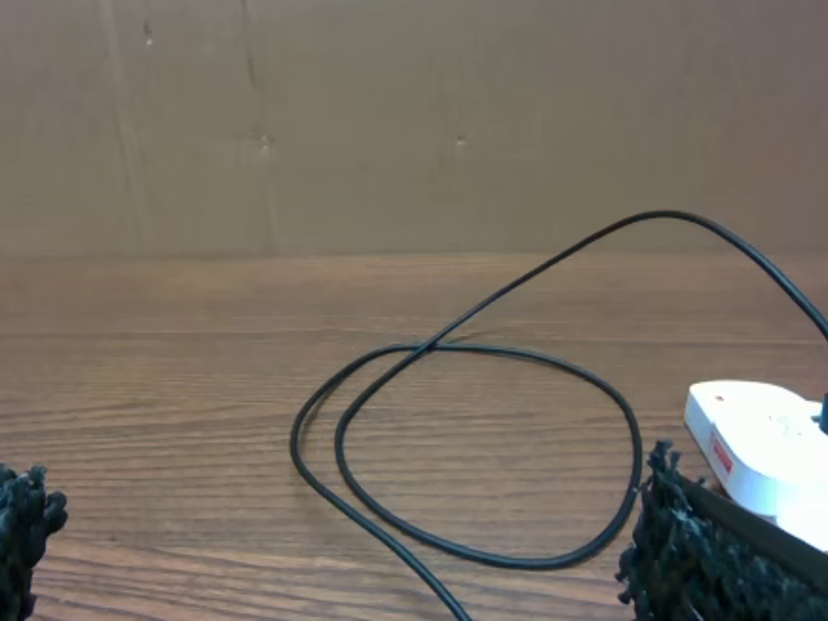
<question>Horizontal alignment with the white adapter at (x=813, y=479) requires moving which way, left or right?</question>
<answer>With respect to the fingers, the white adapter at (x=813, y=479) is located on the right.</answer>
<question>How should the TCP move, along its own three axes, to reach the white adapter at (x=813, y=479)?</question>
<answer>In the end effector's own frame, reaching the white adapter at (x=813, y=479) takes a move of 7.9in right, 4.7in down and 5.3in forward.</answer>
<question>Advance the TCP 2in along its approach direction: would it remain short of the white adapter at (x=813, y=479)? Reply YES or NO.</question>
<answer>YES</answer>
